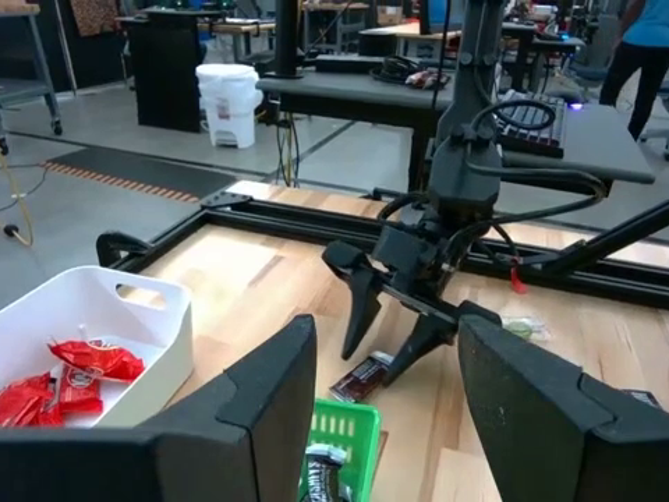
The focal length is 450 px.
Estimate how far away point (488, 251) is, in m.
0.589
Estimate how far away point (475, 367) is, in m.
0.095
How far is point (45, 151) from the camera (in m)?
3.716
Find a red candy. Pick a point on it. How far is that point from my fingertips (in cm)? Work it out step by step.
Where the fingertips would meet: at (390, 334), depth ≈ 11.0 cm
Red candy: at (98, 357), depth ≈ 39.7 cm
Ahead = object depth − fingertip depth = 39.7 − 11.0 = 28.7 cm
Right of the fingertips ≈ -23.2 cm
Down from the fingertips ≈ 7.2 cm
Distance = √(ahead² + right² + down²) = √(28.7² + (-23.2)² + 7.2²) = 37.6 cm
